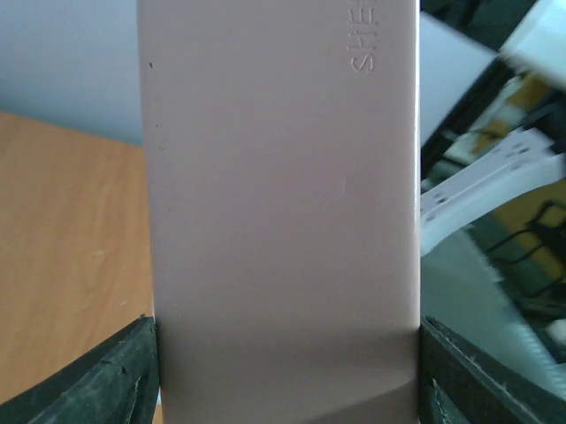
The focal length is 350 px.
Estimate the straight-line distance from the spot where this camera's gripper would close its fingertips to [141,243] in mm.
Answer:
406

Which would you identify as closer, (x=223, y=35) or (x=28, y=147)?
(x=223, y=35)

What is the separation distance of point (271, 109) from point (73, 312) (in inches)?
14.55

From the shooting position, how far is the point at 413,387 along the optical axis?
89mm

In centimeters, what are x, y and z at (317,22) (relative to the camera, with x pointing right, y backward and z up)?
(0.9, -8.2, 4.5)

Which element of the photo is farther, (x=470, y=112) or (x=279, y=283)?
(x=470, y=112)

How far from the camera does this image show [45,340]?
1.077ft

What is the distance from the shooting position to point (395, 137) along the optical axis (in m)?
0.085

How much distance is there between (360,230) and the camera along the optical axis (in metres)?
0.087

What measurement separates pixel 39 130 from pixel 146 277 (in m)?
0.307

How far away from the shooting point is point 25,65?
0.526m

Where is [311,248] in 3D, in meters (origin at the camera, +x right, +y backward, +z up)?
(0.008, -0.088, -0.009)

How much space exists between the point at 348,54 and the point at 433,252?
0.776 metres

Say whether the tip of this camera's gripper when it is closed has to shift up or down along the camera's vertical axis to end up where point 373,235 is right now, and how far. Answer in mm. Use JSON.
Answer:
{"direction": "up", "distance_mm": 29}

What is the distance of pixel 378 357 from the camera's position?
0.295ft

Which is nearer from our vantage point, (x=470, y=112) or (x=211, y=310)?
(x=211, y=310)

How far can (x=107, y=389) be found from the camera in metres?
0.072

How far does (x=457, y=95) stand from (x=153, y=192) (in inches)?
27.58

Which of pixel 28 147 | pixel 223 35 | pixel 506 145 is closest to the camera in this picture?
pixel 223 35

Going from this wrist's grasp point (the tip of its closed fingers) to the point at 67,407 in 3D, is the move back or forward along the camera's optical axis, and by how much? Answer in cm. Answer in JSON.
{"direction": "back", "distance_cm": 3.7}

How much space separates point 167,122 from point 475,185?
41.5cm

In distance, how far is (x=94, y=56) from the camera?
1.758ft

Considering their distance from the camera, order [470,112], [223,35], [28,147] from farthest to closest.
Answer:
1. [470,112]
2. [28,147]
3. [223,35]

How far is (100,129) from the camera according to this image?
0.614 meters

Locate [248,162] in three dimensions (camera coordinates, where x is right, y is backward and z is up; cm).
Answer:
(-0.8, -8.6, 1.3)

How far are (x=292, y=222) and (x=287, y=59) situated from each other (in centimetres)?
4.0

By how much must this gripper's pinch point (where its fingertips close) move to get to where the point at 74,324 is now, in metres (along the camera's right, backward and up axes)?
(-0.211, -0.254, -0.079)
